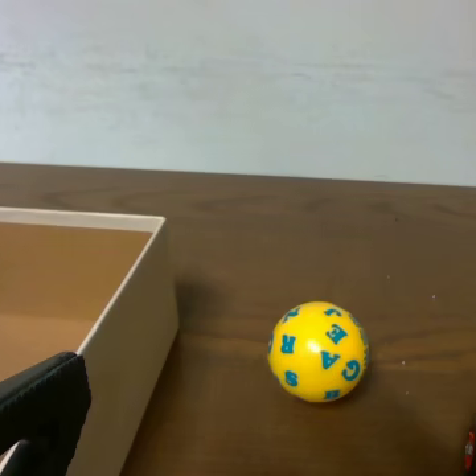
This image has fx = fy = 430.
### Check the distance from my fingertips to the yellow ball seen at x=317, y=343. [centimeters] Round it. Tell me briefly.
Estimated at 17 centimeters.

